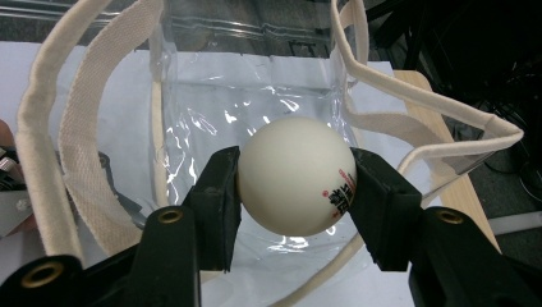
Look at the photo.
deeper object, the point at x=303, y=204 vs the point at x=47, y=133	the point at x=47, y=133
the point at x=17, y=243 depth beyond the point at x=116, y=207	7.7 centimeters
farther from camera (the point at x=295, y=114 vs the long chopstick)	not in frame
